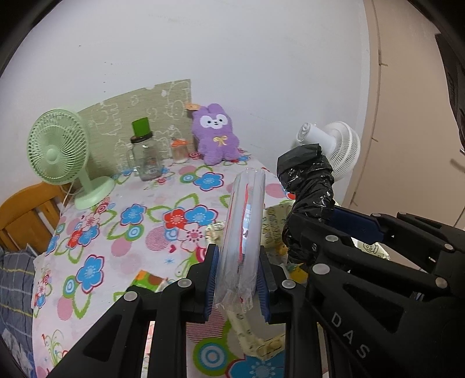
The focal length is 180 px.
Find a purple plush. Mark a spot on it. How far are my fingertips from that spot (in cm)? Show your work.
Where the fingertips would meet: at (234, 249), depth ~ 13.1 cm
Purple plush: at (212, 126), depth ~ 52.5 cm
Ahead = object depth - fingertip depth = 52.5 - 13.1 = 39.4 cm
Right of the fingertips ~ -7.0 cm
Down from the fingertips ~ -27.6 cm
Distance = sqrt(ahead**2 + right**2 + down**2) = sqrt(39.4**2 + (-7.0)**2 + (-27.6)**2) = 48.6 cm
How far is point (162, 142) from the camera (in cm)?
58.7
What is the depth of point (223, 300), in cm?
9.1
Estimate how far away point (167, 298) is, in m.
0.065
